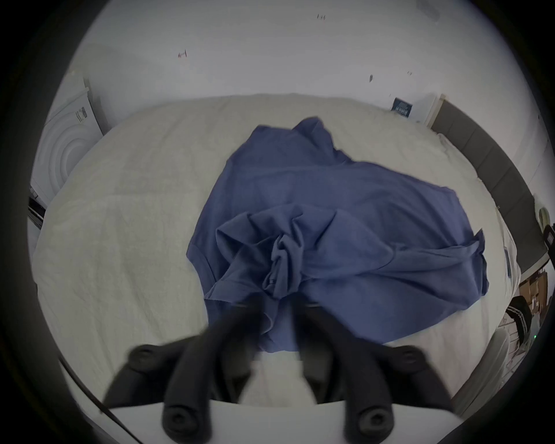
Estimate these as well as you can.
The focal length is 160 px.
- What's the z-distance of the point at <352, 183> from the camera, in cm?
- 25.3 centimetres.
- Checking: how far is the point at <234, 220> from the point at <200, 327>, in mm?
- 119 millimetres.
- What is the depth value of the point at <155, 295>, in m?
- 0.144 metres.
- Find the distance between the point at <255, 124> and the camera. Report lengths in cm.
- 37.0 centimetres.
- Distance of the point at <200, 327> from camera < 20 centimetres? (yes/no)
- Yes.
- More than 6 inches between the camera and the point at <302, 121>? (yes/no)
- Yes.
